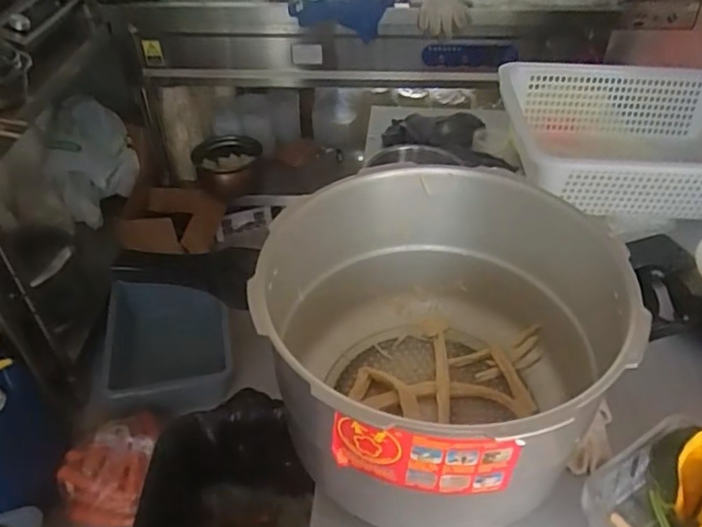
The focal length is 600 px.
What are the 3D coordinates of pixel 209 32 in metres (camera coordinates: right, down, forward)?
(-0.390, -0.638, 1.647)

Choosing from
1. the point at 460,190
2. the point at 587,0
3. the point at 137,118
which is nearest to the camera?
the point at 460,190

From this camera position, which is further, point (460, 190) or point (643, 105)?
point (643, 105)

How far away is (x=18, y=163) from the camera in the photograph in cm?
180.9

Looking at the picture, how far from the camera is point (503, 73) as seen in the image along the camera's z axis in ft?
3.52

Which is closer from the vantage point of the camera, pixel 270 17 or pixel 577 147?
pixel 577 147

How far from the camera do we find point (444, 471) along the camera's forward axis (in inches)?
18.11

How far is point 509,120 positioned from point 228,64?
0.95m

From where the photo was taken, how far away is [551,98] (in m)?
1.09

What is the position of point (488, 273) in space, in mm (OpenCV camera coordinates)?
(169, 12, 729)

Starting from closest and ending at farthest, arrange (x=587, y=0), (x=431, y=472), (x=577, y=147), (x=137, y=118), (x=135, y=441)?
(x=431, y=472) < (x=577, y=147) < (x=135, y=441) < (x=587, y=0) < (x=137, y=118)

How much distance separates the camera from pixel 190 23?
5.415 ft

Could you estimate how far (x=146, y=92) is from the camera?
1.83 m

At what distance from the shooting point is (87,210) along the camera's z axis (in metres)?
1.92

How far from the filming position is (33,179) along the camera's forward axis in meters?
1.84

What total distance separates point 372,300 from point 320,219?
0.522 ft

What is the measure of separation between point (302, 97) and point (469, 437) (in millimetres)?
1814

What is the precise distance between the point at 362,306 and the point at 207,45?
3.967ft

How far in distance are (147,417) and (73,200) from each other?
0.74m

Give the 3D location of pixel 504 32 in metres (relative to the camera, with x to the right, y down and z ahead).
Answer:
(0.427, -0.642, 1.637)

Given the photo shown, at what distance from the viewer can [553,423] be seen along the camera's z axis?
16.49 inches

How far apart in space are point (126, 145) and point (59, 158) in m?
0.23

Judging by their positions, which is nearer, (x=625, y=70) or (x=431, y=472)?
(x=431, y=472)
